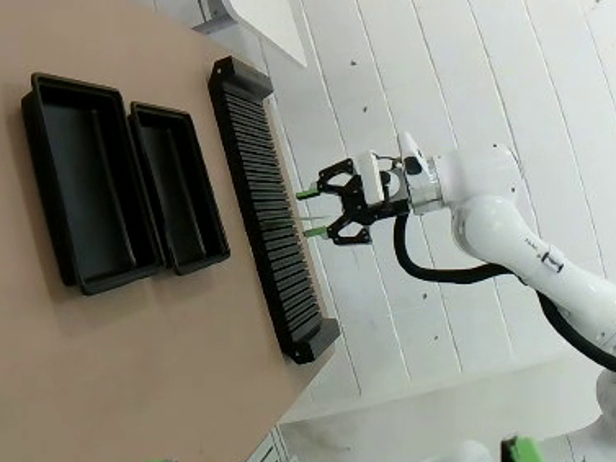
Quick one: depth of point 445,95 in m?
About 1.98 m.
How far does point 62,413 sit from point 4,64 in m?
Roughly 0.29 m.
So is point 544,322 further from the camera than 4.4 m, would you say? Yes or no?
No
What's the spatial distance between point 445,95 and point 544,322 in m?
Straight line: 0.86 m.
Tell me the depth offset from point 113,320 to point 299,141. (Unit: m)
Estimated 1.63 m.
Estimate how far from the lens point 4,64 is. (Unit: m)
0.44 m, roughly.
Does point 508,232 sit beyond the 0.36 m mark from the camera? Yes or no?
Yes
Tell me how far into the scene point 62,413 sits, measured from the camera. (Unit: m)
0.41 m.
